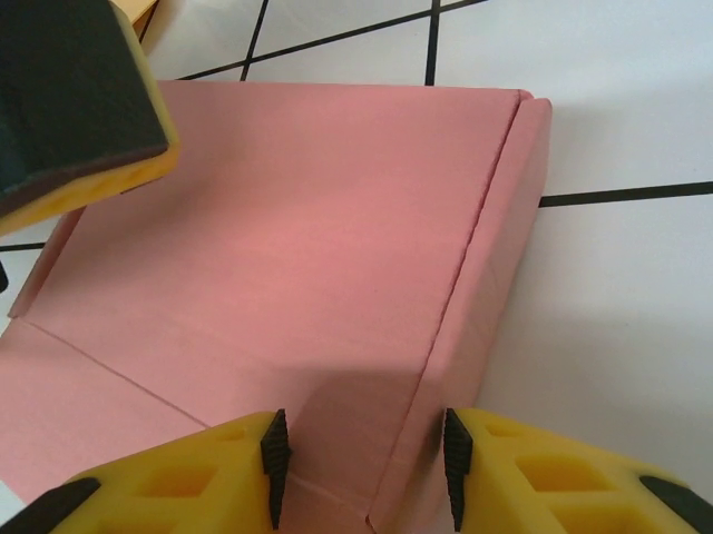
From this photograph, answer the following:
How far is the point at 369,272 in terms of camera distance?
106 millimetres

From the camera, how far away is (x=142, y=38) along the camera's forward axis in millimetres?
288

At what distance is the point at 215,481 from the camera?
2.47 inches

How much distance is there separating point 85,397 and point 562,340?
0.449ft

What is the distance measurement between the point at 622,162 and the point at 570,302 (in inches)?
1.86

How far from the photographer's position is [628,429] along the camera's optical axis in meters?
0.107

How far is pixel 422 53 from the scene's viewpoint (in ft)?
0.599

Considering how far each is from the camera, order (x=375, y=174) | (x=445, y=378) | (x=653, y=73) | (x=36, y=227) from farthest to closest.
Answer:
1. (x=36, y=227)
2. (x=653, y=73)
3. (x=375, y=174)
4. (x=445, y=378)

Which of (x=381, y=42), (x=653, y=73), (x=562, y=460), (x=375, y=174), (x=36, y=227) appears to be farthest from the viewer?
(x=36, y=227)

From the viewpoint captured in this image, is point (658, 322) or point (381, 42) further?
point (381, 42)

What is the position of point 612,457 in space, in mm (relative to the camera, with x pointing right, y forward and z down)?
(40, 68, 29)

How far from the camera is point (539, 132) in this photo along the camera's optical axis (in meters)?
0.108

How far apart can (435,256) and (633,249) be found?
0.205 ft

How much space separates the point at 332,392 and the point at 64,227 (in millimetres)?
123

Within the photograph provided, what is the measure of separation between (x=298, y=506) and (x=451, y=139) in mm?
93

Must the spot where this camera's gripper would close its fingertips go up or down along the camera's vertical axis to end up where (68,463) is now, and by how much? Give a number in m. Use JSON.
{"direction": "down", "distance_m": 0.019}

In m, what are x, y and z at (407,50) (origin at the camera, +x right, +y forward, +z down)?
(0.022, 0.187, -0.095)

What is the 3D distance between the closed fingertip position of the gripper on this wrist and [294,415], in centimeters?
1.7

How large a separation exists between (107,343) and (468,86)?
153mm

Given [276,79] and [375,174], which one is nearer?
[375,174]

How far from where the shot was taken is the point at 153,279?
0.432 feet

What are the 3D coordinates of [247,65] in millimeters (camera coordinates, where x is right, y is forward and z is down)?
(-57, 228, -108)

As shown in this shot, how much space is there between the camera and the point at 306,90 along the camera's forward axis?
5.37 inches

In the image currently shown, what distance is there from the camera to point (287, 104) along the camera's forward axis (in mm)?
137

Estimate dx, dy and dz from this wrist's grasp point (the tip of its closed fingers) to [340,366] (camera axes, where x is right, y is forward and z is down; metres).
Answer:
(-0.006, 0.007, -0.013)

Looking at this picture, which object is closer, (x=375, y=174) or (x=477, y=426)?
(x=477, y=426)

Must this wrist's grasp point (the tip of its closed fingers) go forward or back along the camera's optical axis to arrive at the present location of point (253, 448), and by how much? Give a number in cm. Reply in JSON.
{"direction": "back", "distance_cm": 2.1}
